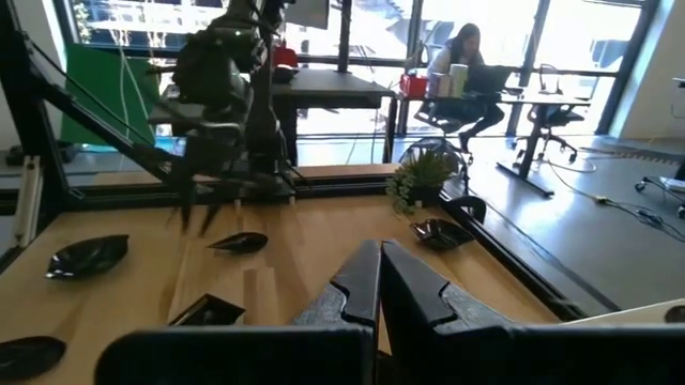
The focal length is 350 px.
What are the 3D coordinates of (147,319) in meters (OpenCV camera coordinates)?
(-0.244, 0.153, 0.415)

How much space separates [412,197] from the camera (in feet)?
2.33

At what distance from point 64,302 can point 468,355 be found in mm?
547

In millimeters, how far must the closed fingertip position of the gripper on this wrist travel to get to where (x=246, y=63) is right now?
403

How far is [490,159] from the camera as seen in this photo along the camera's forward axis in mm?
3658

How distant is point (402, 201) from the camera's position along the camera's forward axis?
710mm

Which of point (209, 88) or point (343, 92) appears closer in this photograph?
point (209, 88)

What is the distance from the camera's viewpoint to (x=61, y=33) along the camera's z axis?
2.75 metres

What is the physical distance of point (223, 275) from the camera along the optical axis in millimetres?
498

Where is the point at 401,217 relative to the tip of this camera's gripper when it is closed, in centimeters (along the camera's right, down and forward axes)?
(9.7, 3.1, 58.8)

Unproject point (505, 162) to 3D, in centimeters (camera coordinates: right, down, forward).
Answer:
(165.8, -32.9, 363.9)

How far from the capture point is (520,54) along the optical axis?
12.593ft

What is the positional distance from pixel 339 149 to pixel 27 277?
9.917ft

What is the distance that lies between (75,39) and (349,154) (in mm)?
2472

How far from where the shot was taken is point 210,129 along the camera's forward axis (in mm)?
415

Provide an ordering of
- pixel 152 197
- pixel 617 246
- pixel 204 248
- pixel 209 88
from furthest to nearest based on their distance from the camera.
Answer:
pixel 617 246
pixel 152 197
pixel 204 248
pixel 209 88

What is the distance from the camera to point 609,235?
2.51 metres

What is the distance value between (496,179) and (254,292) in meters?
3.32

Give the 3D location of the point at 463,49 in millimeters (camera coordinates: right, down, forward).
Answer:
(898, -1117, 2679)

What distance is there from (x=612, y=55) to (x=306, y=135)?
3.95 metres

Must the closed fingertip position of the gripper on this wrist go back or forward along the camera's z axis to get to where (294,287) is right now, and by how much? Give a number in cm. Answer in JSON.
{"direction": "forward", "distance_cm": 37.9}

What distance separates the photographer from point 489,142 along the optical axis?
4093mm

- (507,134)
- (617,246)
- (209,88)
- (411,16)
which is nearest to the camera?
(209,88)

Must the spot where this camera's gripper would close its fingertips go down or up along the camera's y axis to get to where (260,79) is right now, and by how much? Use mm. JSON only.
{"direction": "up", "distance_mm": 227}

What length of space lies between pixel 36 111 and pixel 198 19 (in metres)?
2.91

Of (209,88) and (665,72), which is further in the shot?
(665,72)

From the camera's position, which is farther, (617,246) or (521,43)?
(521,43)
